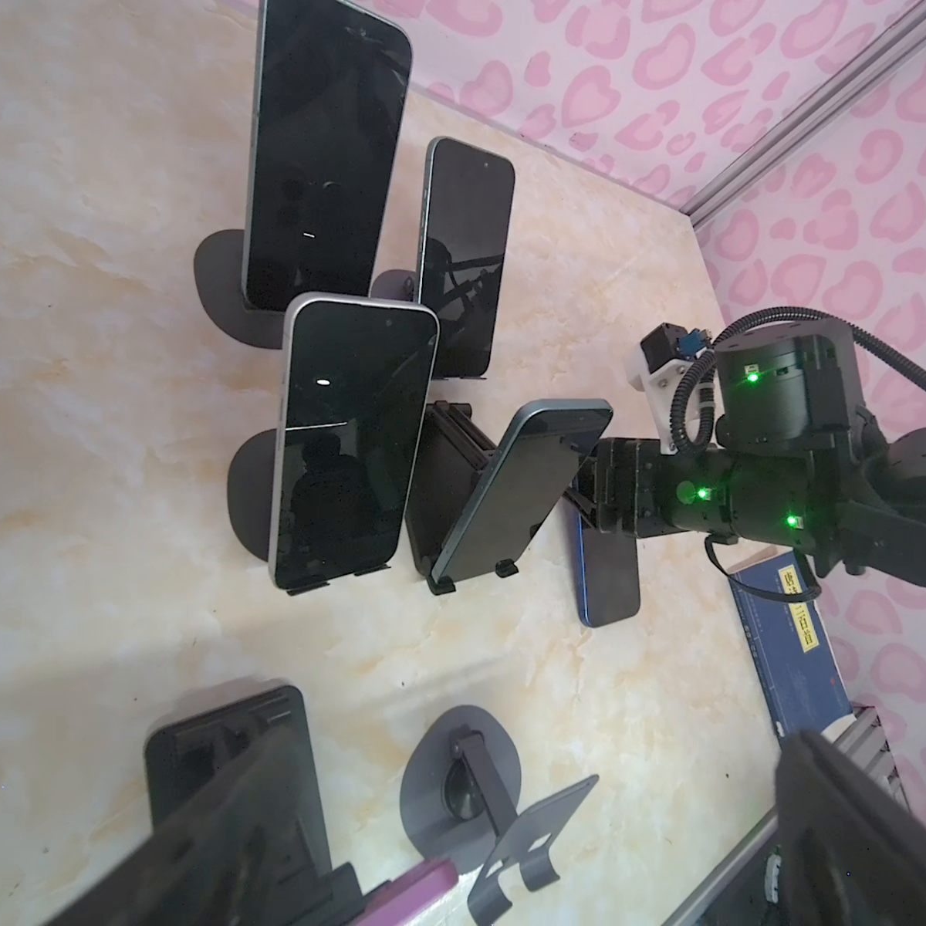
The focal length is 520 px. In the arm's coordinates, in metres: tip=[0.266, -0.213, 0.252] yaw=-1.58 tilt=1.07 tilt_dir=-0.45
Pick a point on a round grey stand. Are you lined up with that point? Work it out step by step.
Round grey stand: pixel (446, 824)
Where the gripper would land if lowered straight down: (239, 744)
Error right in the image: about 0.123 m
Error up in the image: about -0.043 m
Image right, in the arm's axes = (cos(yaw), sin(yaw)) = (cos(-1.58), sin(-1.58)) = (-0.009, -1.000)
Image up, in the arm's axes = (-sin(yaw), cos(yaw)) = (1.000, -0.009)
Move = error right * image right + error up * image up = 0.123 * (-0.009, -1.000) + (-0.043) * (1.000, -0.009) = (-0.044, -0.123) m
New position = tip + move = (0.266, -0.213) + (-0.044, -0.123) = (0.222, -0.336) m
Length of the move = sqrt((-0.044)^2 + (-0.123)^2) = 0.131 m
Lined up (within 0.02 m)? 0.131 >= 0.02, so no
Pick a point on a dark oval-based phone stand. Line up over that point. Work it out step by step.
Dark oval-based phone stand: pixel (251, 326)
Where the gripper would land if lowered straight down: (239, 744)
Error right in the image: about -0.044 m (measured parallel to the ground, though from here the point appears right of the landing spot)
Error up in the image: about 0.227 m
Image right, in the arm's axes = (cos(yaw), sin(yaw)) = (cos(-1.58), sin(-1.58)) = (-0.009, -1.000)
Image up, in the arm's axes = (-sin(yaw), cos(yaw)) = (1.000, -0.009)
Move = error right * image right + error up * image up = -0.044 * (-0.009, -1.000) + 0.227 * (1.000, -0.009) = (0.227, 0.042) m
New position = tip + move = (0.266, -0.213) + (0.227, 0.042) = (0.493, -0.171) m
Length of the move = sqrt(0.227^2 + 0.042^2) = 0.231 m
Lined up before moving (within 0.02 m)? 0.231 >= 0.02, so no
